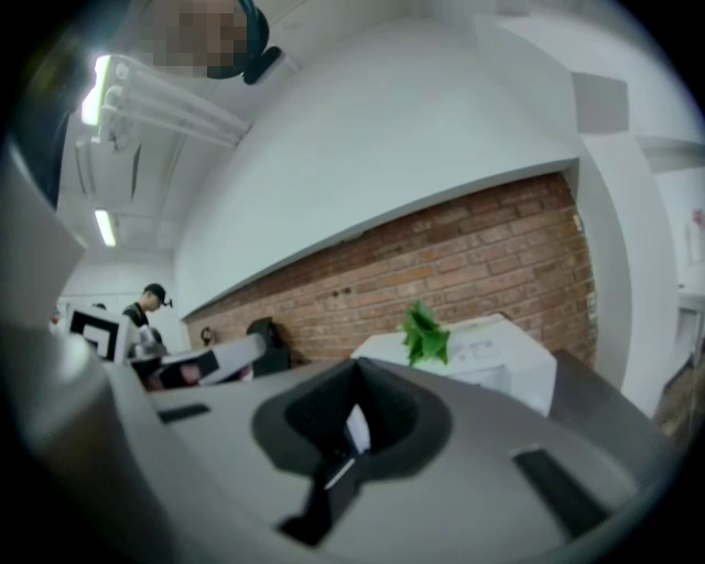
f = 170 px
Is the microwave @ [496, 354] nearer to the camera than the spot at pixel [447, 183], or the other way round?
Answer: microwave @ [496, 354]
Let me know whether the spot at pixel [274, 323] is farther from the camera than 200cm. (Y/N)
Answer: N
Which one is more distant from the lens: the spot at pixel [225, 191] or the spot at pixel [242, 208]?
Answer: spot at pixel [225, 191]
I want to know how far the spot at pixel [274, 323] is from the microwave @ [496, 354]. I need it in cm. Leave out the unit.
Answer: 113.8
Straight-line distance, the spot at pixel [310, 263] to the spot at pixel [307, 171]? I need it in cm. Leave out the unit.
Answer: 47.1
